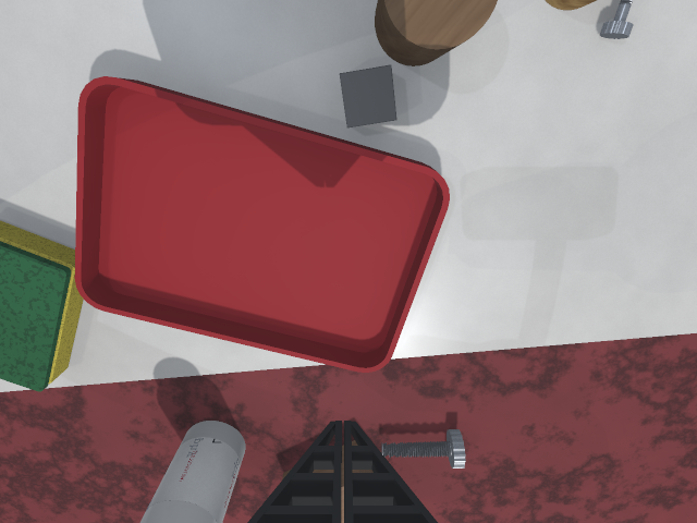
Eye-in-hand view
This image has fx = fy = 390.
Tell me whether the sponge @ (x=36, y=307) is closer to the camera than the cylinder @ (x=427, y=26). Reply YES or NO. NO
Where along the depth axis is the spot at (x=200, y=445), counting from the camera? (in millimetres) I'd estimate 255 mm.
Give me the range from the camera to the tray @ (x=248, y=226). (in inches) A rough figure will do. Approximately 9 in.
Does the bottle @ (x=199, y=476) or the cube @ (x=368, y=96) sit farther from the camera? My answer is the bottle.
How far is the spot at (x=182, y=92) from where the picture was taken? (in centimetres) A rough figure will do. Roughly 20 cm.
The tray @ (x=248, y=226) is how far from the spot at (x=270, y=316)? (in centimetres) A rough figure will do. Roughly 6 cm in a straight line.
